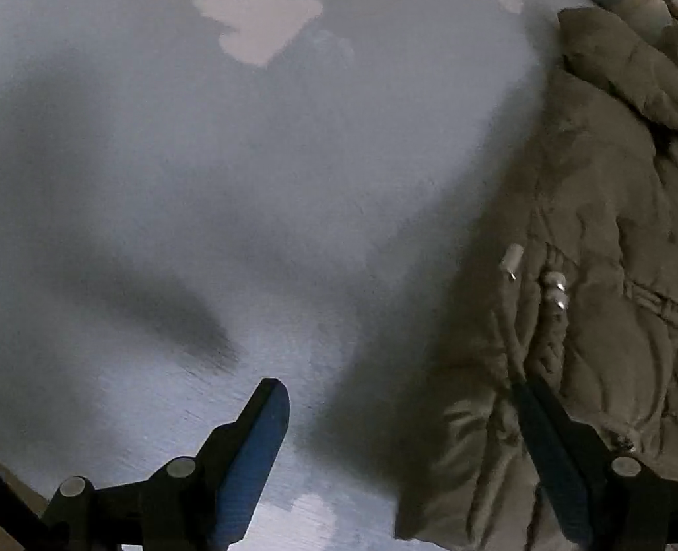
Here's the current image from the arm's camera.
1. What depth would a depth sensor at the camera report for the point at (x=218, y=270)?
17.2 cm.
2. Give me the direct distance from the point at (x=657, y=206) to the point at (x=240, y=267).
26.2 cm.
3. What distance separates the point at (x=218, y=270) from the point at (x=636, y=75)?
34.1 cm.
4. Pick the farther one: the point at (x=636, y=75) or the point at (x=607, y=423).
The point at (x=636, y=75).
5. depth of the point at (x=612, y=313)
16.1 cm.
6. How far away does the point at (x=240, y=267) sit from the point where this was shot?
17.5 cm.
